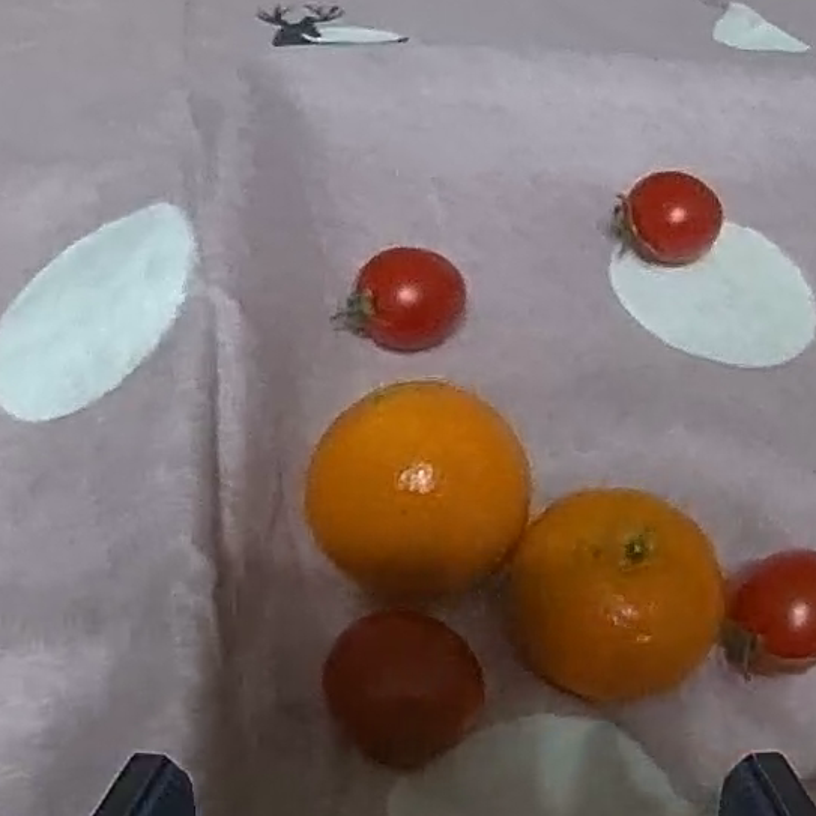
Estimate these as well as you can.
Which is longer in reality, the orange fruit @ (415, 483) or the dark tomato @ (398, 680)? the orange fruit
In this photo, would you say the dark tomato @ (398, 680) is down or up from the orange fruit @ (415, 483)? down
